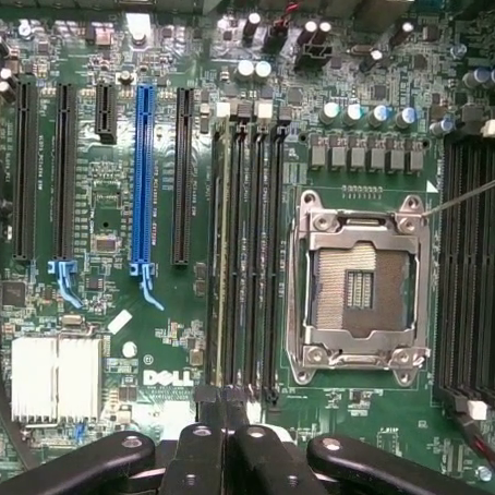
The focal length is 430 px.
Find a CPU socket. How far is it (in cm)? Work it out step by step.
Location: (359, 287)
Endpoints: (357, 369), (359, 211)
Apparent size = √((359 − 357)² + (369 − 211)²) = 158 px
True size ≈ 8.3 cm
Depth = focal length × true size / apparent size = 430 × 8.3 / 158 = 22.6 cm
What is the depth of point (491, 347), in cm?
23.1
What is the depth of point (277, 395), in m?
0.219
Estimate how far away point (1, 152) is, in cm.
22.3
